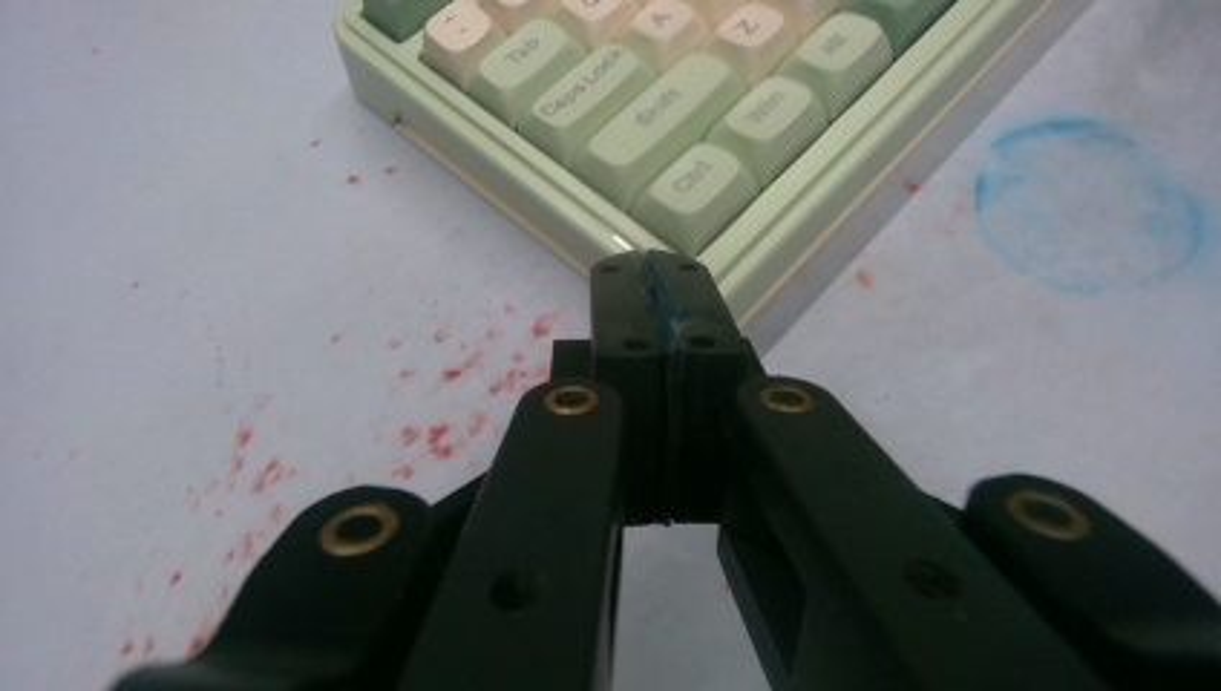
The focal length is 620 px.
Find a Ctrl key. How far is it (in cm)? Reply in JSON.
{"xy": [701, 194], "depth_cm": 12.6}
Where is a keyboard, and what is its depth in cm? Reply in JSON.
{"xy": [718, 131], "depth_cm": 13.5}
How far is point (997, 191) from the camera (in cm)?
14.8
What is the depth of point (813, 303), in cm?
14.4
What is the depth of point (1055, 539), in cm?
5.8
